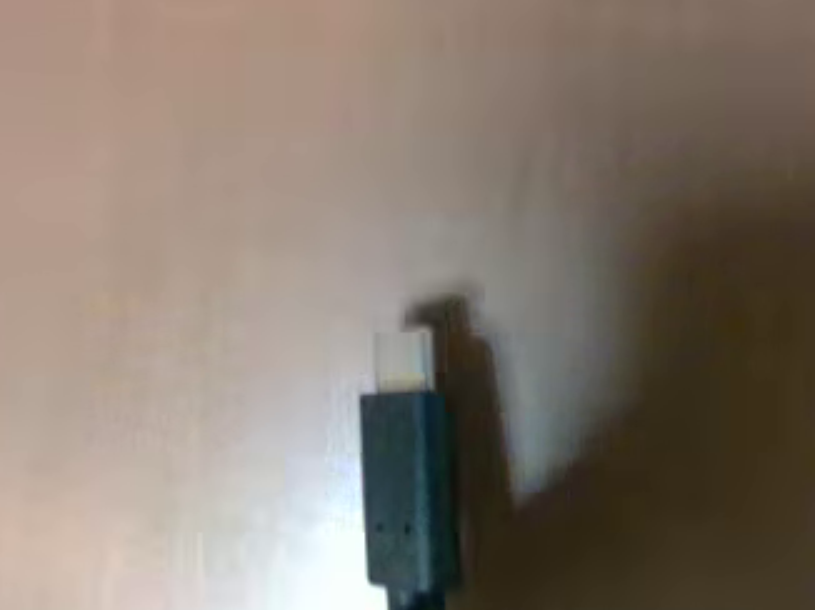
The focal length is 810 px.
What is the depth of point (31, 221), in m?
0.119
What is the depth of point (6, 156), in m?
0.118
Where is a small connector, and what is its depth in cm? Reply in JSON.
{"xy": [406, 473], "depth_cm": 9.3}
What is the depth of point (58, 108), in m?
0.114
